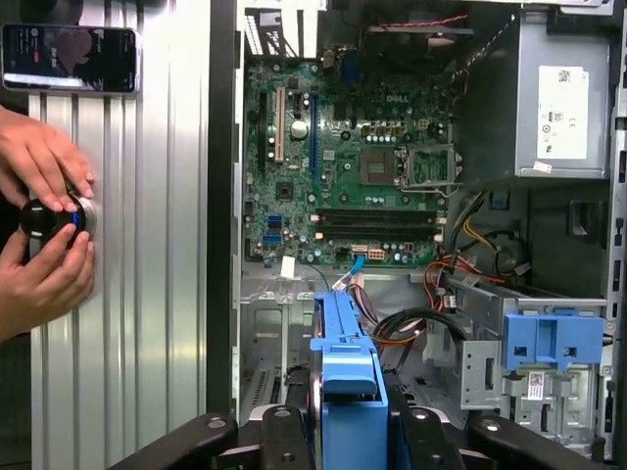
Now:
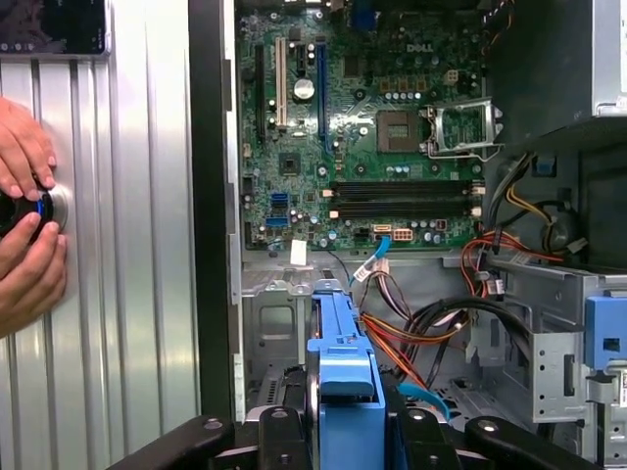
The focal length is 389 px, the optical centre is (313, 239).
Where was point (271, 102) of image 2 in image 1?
[271, 139]
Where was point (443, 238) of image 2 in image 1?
[410, 258]
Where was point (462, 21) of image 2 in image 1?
[433, 79]
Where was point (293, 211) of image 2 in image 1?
[285, 231]
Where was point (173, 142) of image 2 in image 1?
[188, 168]
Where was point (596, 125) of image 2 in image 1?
[525, 179]
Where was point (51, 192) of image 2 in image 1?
[84, 205]
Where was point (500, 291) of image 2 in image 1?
[452, 305]
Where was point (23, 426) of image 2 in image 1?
[52, 400]
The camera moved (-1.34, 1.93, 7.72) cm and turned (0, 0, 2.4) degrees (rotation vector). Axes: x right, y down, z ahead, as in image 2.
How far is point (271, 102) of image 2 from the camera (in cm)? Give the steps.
Same point in image 1: (271, 139)
Lens distortion: small
With the camera's turn undone = (271, 139) rotated by (0, 0, -2.4) degrees = (267, 141)
Disparity in y = 141 - 102 = 39 px
Pixels from centre = 141 - 239 = -98 px
Depth = (focal length · move down - pixels from centre · move ahead) / disparity = (389 · 1.93 - (-98) · 7.72) / 39 = (750.77 - (-756.56)) / 39 = 1507.33 / 39 = 38.6 cm
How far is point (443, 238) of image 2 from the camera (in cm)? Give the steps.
Same point in image 1: (410, 258)
Lens distortion: small
With the camera's turn undone = (410, 258) rotated by (0, 0, -2.4) degrees = (411, 254)
Disparity in x = 411 - 443 = -32 px
Pixels from centre = 411 - 313 = 98 px
Depth = (focal length · move right - pixels from centre · move ahead) / disparity = (389 · (-1.34) - 98 · 7.72) / (-32) = (-521.26 - 756.56) / (-32) = -1277.82 / (-32) = 39.9 cm
